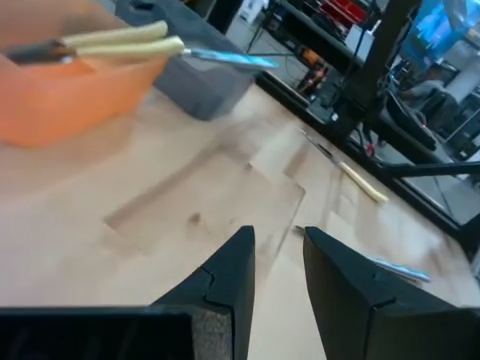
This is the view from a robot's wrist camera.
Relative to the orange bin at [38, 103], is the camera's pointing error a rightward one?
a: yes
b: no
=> a
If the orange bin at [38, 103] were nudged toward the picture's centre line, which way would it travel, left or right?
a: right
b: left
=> a
